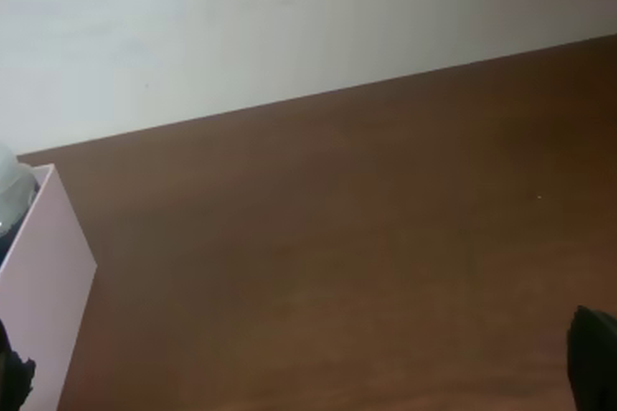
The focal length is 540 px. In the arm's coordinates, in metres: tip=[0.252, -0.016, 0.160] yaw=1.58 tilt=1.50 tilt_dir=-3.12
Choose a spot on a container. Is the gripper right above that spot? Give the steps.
Container: pixel (50, 271)
Going straight down, the gripper lands: below the image
Gap right in the image: about -0.160 m
Gap up in the image: about 0.190 m
Image right, in the arm's axes = (cos(yaw), sin(yaw)) = (cos(1.58), sin(1.58)) = (-0.009, 1.000)
Image up, in the arm's axes = (-sin(yaw), cos(yaw)) = (-1.000, -0.009)
Move = gap right * image right + gap up * image up = -0.160 * (-0.009, 1.000) + 0.190 * (-1.000, -0.009) = (-0.189, -0.162) m
Target = tip + move = (0.252, -0.016) + (-0.189, -0.162) = (0.063, -0.178) m
Length of the move = sqrt((-0.189)^2 + (-0.162)^2) = 0.249 m
Lined up (within 0.02 m)? 0.249 >= 0.02, so no
